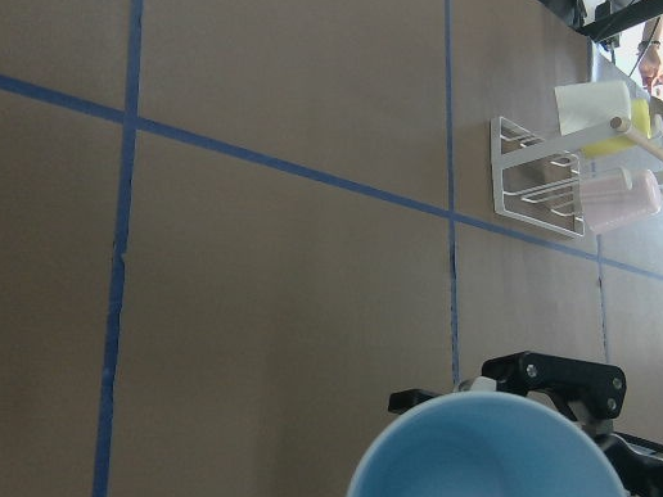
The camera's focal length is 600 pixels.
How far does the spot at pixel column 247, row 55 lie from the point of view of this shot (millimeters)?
542 mm
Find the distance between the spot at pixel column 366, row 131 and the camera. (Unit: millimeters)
633 mm
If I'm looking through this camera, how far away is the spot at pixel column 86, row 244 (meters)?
0.422 m
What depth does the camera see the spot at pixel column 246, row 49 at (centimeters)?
54.2 cm
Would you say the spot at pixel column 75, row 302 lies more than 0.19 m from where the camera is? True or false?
True
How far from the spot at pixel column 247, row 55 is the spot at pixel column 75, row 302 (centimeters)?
26.5 cm
